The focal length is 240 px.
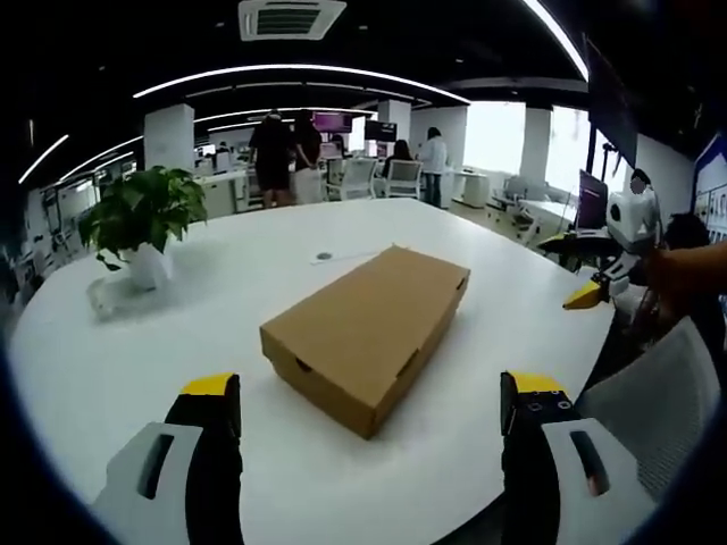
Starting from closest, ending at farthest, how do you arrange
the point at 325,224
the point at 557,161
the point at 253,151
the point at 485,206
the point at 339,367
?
the point at 339,367 → the point at 325,224 → the point at 253,151 → the point at 557,161 → the point at 485,206

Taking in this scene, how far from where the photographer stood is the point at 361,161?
266.5 centimetres

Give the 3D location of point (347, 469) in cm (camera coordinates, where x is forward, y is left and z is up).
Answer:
(18.5, 2.5, -20.6)

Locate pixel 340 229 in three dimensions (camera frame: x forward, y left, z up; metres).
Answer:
(0.791, 0.105, 0.137)

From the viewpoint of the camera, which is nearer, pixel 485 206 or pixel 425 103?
pixel 485 206

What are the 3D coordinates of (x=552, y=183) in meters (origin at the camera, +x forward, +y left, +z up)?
(3.509, -3.568, 1.724)

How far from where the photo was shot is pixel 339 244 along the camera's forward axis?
68.0cm

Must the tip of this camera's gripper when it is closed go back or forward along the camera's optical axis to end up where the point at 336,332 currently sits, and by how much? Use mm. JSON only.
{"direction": "forward", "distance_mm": 125}

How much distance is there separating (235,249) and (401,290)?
1.797 feet

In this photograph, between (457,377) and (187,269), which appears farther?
(187,269)

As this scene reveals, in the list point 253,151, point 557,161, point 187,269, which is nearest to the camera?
point 187,269

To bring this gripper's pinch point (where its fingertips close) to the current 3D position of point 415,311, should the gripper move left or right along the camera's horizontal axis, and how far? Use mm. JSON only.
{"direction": "right", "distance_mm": 55}

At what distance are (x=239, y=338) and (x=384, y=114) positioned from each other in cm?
698.6

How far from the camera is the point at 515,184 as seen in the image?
380.3cm

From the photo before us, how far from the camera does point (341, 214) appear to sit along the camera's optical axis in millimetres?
958

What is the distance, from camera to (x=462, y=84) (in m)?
3.720

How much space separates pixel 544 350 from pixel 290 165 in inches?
116.52

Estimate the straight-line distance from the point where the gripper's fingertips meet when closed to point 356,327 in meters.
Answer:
0.134

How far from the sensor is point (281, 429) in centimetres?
21.9

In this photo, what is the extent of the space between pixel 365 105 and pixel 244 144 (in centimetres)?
365.4

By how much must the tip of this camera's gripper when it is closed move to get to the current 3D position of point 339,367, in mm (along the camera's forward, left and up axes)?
(84, 27, -38)

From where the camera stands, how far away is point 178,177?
16.65 inches

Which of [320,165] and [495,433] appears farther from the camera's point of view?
[320,165]

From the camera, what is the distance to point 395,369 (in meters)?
0.209

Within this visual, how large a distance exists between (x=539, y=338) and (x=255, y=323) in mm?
516

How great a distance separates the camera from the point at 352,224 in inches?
33.56

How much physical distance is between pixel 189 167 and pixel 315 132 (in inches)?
137.46
